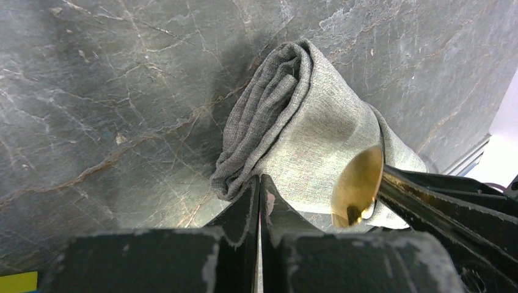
<question>camera to the cloth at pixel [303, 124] distance pls
A rough figure will do.</question>
<answer>13 cm.</answer>
<question>How far to the side of the end effector does the cloth lie? A rough figure will do.</question>
<answer>2 cm right.</answer>
